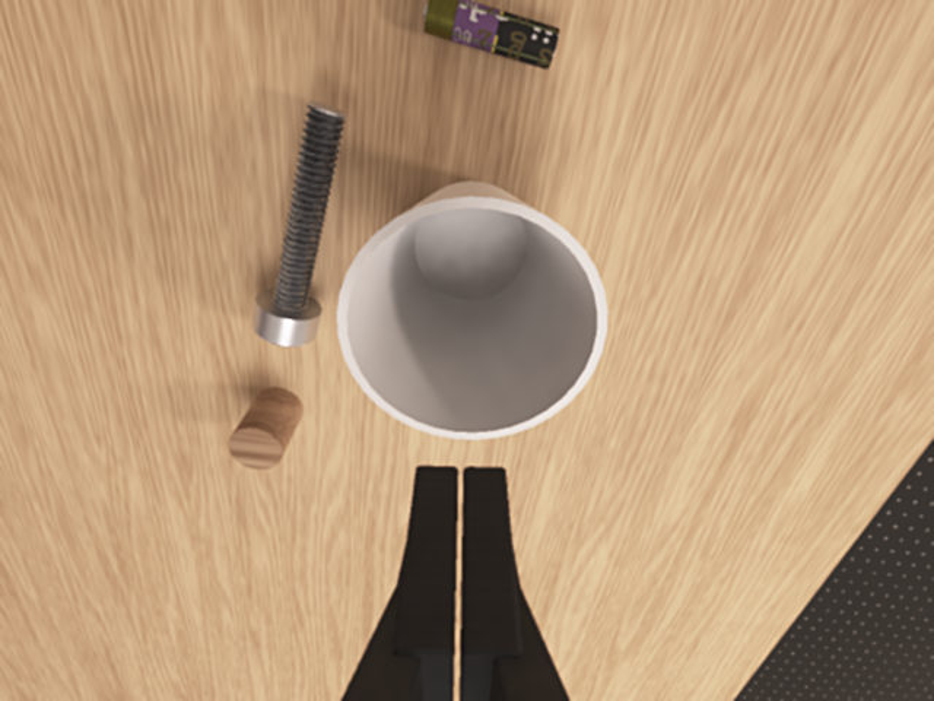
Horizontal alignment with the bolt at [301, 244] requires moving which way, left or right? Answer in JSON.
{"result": "left"}
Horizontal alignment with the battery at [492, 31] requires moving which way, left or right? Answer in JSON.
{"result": "right"}
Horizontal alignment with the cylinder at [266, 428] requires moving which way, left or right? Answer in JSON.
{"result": "left"}
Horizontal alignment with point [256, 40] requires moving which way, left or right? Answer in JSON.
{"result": "left"}
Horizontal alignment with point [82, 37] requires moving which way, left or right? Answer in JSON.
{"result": "left"}
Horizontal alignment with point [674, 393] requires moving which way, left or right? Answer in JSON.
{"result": "right"}
